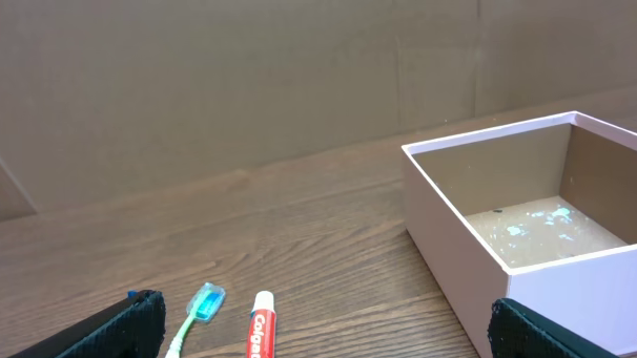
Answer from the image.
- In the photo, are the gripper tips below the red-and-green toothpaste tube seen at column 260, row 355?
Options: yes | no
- no
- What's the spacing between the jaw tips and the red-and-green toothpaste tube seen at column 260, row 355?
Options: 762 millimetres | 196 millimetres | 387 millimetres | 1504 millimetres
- 196 millimetres
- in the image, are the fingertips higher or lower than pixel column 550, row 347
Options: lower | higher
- higher
